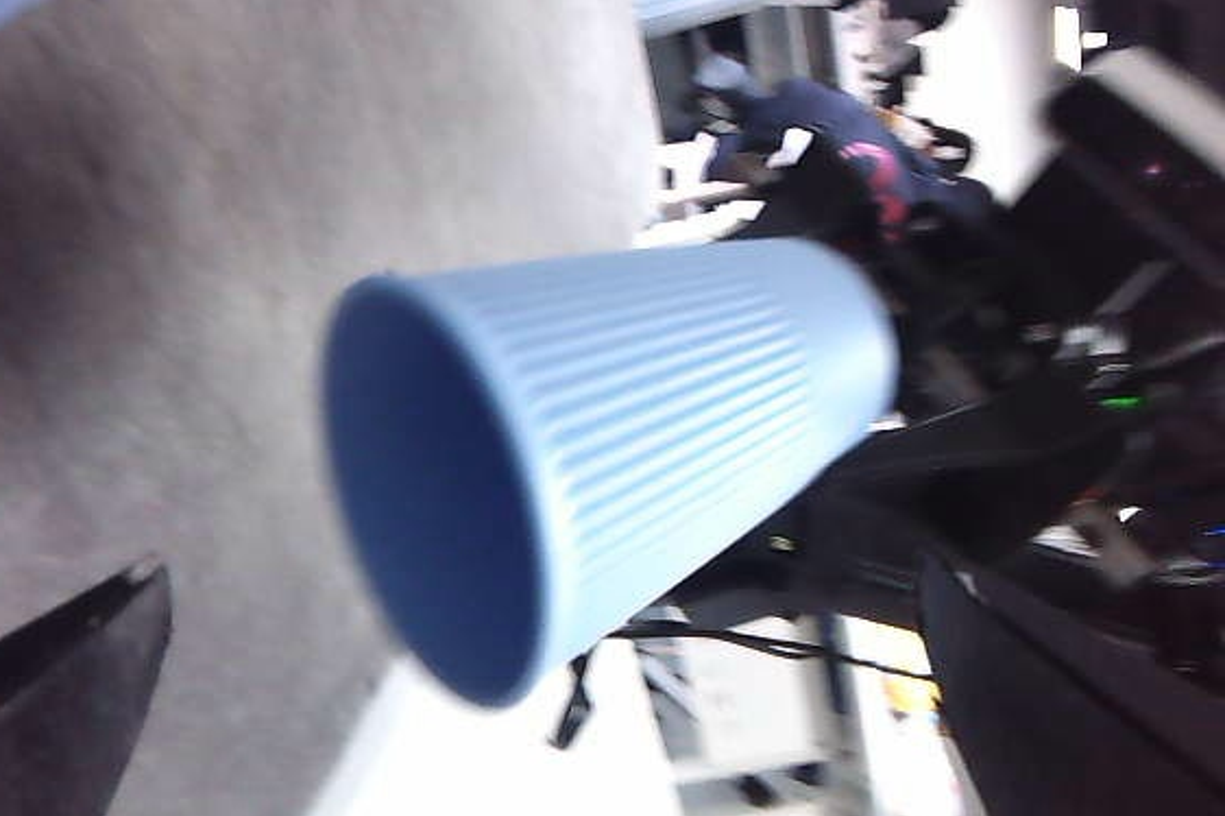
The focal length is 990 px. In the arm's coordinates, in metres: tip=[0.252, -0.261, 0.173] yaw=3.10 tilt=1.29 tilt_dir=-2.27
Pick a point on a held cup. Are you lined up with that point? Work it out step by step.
Held cup: pixel (593, 454)
Spot straight below the gripper: left of the picture
Gap right in the picture ≈ 0.011 m
Gap up in the picture ≈ 0.021 m
Picture right, in the arm's axes = (cos(yaw), sin(yaw)) = (cos(3.10), sin(3.10)) = (-0.999, 0.042)
Picture up, in the arm's axes = (-sin(yaw), cos(yaw)) = (-0.042, -0.999)
Move = gap right × picture right + gap up × picture up = 0.011 × (-0.999, 0.042) + 0.021 × (-0.042, -0.999) = (-0.012, -0.021) m
Goal = tip + move = (0.252, -0.261) + (-0.012, -0.021) = (0.240, -0.282) m
Distance to move = √((-0.012)² + (-0.021)²) = 0.024 m
Lined up (within 0.02 m)? 0.024 ≥ 0.02, so no
